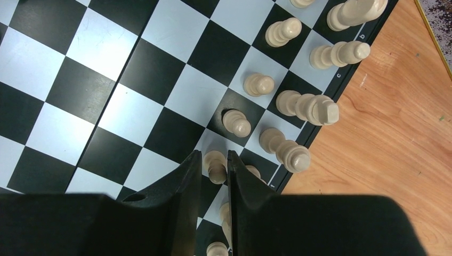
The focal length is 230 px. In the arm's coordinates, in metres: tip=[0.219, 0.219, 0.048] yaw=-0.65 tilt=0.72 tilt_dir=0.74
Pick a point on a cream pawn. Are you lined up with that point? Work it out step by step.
Cream pawn: pixel (216, 167)
Spot straight below the gripper: (213, 153)
Error right in the image ≈ 0.000 m
Error up in the image ≈ -0.005 m
Image right, in the arm's axes = (cos(yaw), sin(yaw)) = (cos(-0.65), sin(-0.65)) = (0.796, -0.605)
Image up, in the arm's axes = (-sin(yaw), cos(yaw)) = (0.605, 0.796)
Move = error right × image right + error up × image up = 0.000 × (0.796, -0.605) + (-0.005) × (0.605, 0.796) = (-0.003, -0.004) m
Goal = tip + move = (0.219, 0.219) + (-0.003, -0.004) = (0.216, 0.215) m
Length of the move = √((-0.003)² + (-0.004)²) = 0.005 m
Lined up (within 0.02 m)? 0.005 < 0.02, so yes
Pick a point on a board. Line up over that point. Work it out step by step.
Board: pixel (133, 70)
Spot straight below the gripper: (213, 153)
Error right in the image ≈ -0.050 m
Error up in the image ≈ 0.056 m
Image right, in the arm's axes = (cos(yaw), sin(yaw)) = (cos(-0.65), sin(-0.65)) = (0.796, -0.605)
Image up, in the arm's axes = (-sin(yaw), cos(yaw)) = (0.605, 0.796)
Move = error right × image right + error up × image up = -0.050 × (0.796, -0.605) + 0.056 × (0.605, 0.796) = (-0.006, 0.075) m
Goal = tip + move = (0.219, 0.219) + (-0.006, 0.075) = (0.213, 0.294) m
Length of the move = √((-0.006)² + 0.075²) = 0.075 m
Lined up already (within 0.02 m)? 0.075 ≥ 0.02, so no
